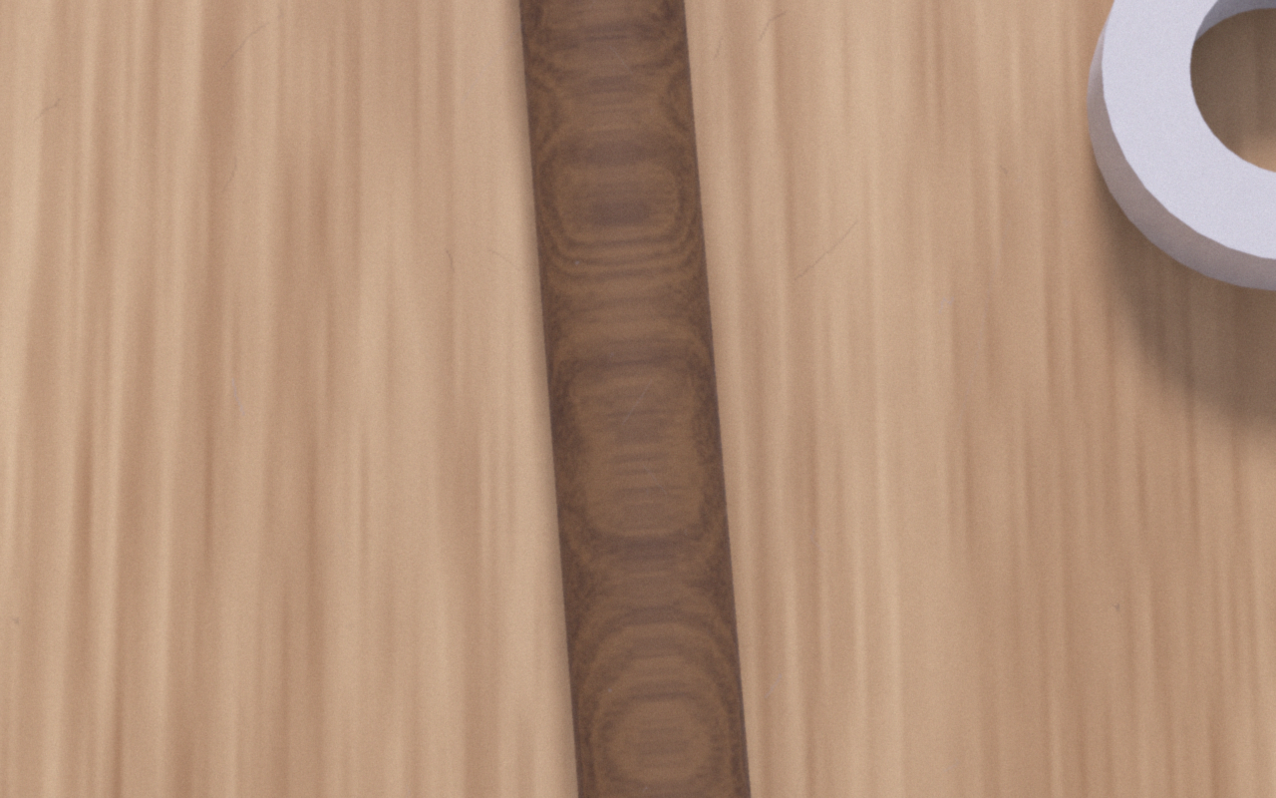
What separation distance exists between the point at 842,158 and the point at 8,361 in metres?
0.131

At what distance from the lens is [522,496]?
0.537 m

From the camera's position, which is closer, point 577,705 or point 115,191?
point 577,705

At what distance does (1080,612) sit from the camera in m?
0.533

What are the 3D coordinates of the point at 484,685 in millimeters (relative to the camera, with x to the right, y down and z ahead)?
(-23, 43, 531)

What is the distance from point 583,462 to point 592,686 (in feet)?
0.107

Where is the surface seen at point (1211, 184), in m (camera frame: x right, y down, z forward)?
(0.085, -0.032, 0.527)

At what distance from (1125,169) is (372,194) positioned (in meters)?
0.115

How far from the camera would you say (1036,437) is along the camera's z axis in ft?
1.767

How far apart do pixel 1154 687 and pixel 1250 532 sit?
28mm

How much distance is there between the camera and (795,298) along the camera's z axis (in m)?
0.543

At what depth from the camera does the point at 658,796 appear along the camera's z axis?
1.649 feet

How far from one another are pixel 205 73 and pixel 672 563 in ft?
0.364

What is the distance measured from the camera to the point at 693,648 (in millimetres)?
508

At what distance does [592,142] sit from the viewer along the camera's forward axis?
1.711 feet

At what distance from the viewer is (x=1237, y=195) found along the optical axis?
0.526 meters

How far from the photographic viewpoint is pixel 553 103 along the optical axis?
52.6 centimetres

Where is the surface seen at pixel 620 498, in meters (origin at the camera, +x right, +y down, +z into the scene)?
(-0.003, 0.014, 0.511)

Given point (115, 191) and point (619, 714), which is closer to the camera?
point (619, 714)

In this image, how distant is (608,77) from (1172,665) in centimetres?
12.2
